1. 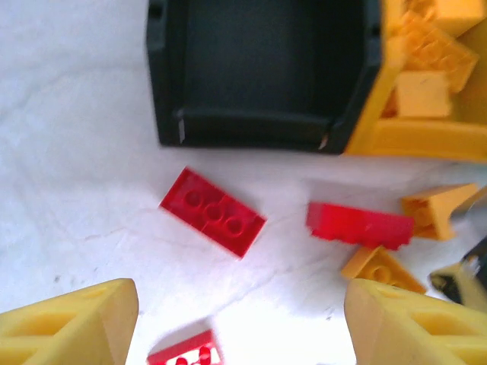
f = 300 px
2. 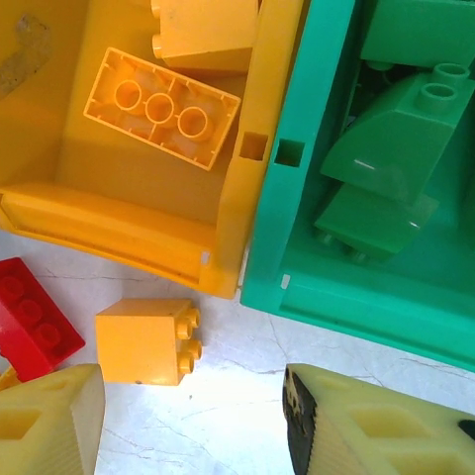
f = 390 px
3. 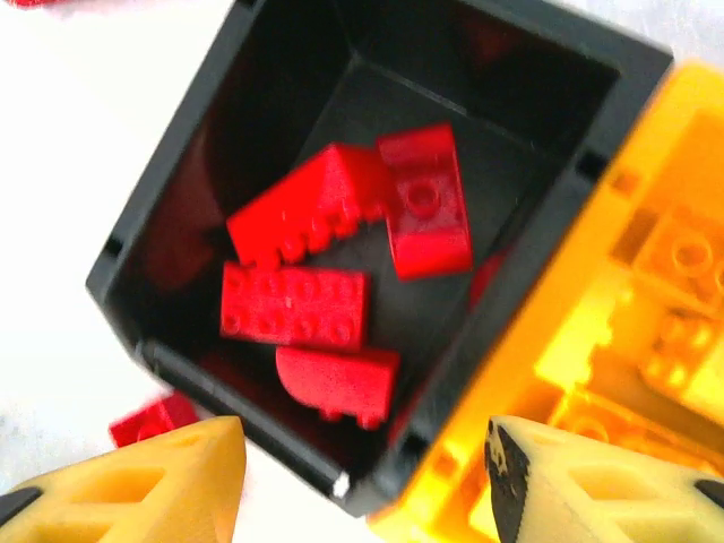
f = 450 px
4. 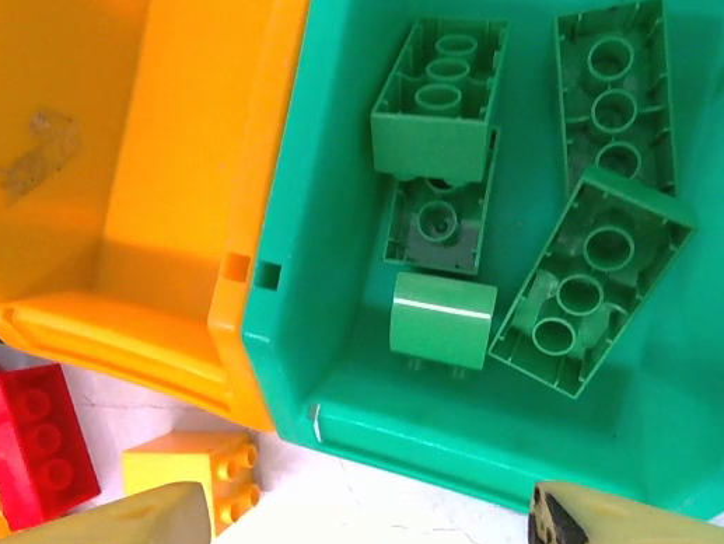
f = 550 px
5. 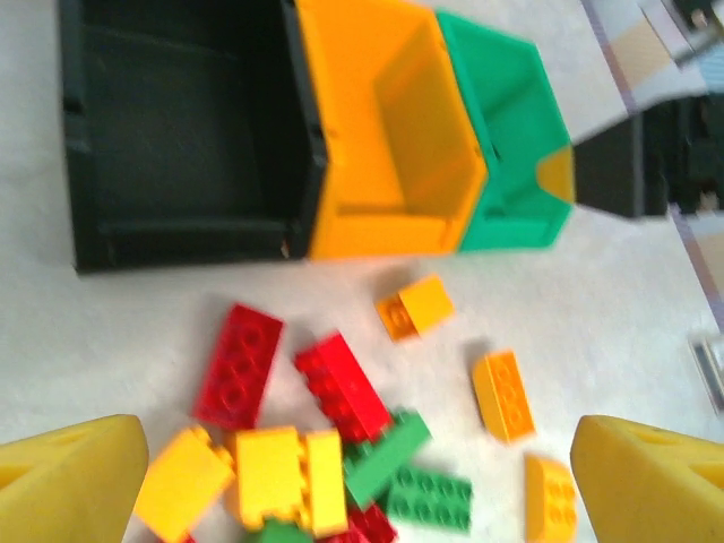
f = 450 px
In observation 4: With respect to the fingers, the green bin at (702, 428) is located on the right.
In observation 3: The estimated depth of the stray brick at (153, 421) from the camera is 20 centimetres.
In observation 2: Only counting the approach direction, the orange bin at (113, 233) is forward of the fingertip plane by 7 centimetres.
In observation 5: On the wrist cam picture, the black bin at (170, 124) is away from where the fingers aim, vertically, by 3 centimetres up.
